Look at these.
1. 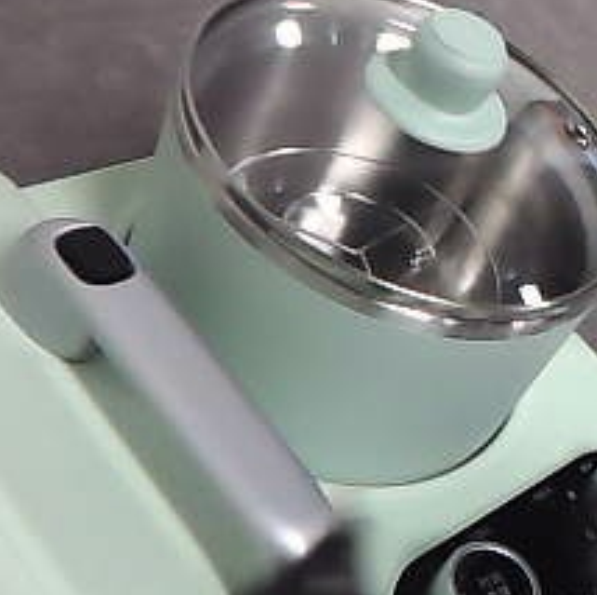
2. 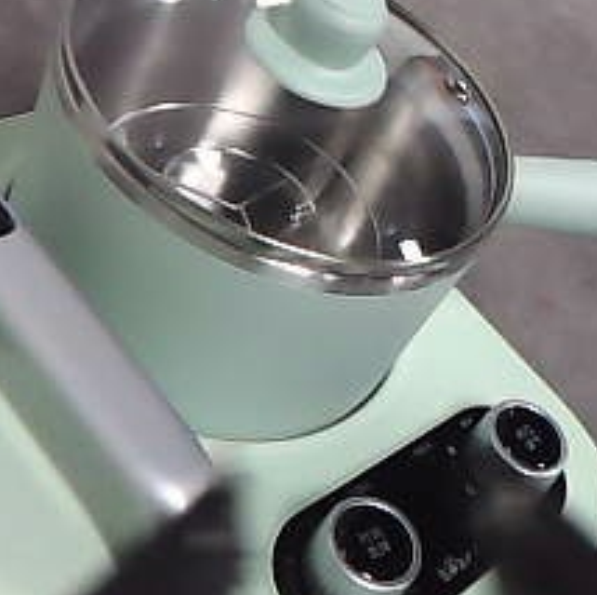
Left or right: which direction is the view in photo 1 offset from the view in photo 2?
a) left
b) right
a) left
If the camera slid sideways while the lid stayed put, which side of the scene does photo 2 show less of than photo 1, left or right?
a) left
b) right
a) left
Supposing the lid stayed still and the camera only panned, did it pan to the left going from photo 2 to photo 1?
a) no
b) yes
b) yes
